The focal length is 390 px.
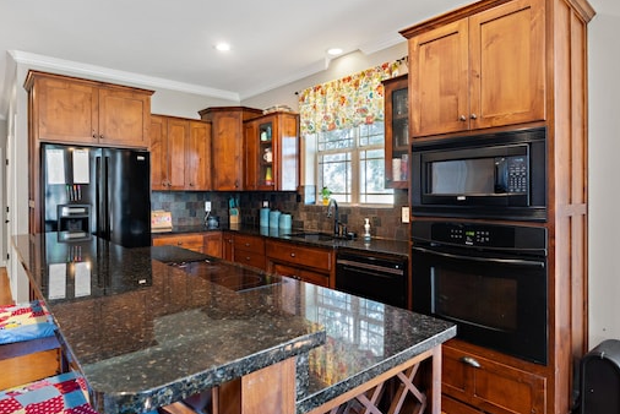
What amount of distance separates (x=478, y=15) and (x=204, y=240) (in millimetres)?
3439

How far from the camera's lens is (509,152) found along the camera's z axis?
6.91 ft

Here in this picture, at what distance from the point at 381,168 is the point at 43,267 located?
2.87 metres

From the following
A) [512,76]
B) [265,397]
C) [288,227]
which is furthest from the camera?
[288,227]

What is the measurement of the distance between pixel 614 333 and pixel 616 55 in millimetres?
1569

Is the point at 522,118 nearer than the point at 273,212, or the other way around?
the point at 522,118

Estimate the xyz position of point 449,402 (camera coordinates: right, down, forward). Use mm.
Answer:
(838, 1184, 2451)

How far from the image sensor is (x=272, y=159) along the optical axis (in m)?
4.33

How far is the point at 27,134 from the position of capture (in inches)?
141

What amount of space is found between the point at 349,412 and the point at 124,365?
676 mm

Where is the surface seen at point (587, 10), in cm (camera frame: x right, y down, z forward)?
(156, -111, 225)

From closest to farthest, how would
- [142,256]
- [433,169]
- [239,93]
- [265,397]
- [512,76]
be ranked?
[265,397] → [142,256] → [512,76] → [433,169] → [239,93]

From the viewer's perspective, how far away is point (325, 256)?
3.24 metres

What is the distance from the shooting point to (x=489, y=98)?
216 centimetres

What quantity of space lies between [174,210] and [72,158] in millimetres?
1507

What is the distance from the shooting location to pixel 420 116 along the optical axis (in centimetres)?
248

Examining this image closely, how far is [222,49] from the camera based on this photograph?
11.9 ft

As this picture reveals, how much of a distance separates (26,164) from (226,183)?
2050 mm

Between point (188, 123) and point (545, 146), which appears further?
point (188, 123)

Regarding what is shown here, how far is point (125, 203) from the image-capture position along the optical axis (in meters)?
3.75

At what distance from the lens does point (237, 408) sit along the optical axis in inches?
24.5

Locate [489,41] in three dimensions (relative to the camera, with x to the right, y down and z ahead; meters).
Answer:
(0.98, -0.91, 2.15)

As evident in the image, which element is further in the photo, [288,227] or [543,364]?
[288,227]
